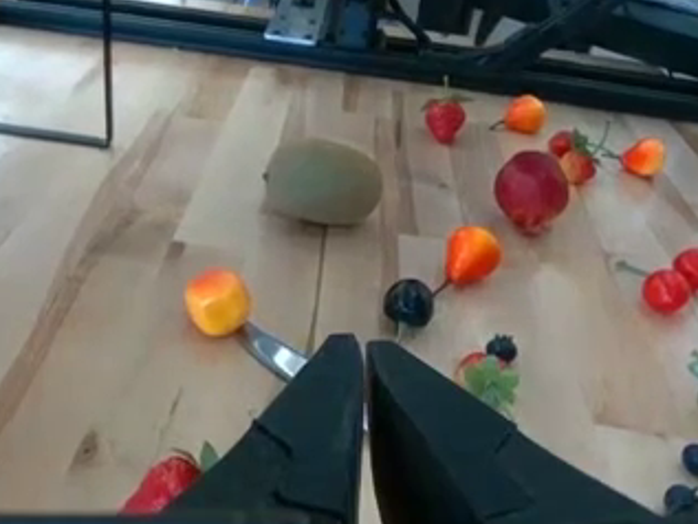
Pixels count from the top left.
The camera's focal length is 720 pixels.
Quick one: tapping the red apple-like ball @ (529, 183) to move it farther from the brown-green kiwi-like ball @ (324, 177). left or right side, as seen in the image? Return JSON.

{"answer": "left"}

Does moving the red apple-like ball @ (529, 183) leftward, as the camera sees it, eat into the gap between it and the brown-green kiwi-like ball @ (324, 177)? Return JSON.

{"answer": "yes"}

